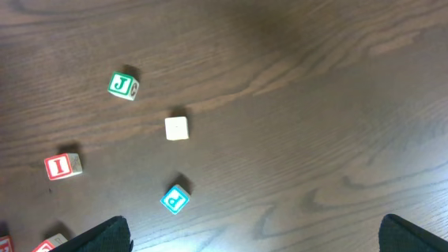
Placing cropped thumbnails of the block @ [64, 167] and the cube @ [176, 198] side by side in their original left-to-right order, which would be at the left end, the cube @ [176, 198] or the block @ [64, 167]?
the block

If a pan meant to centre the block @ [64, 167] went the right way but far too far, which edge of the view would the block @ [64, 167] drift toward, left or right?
right

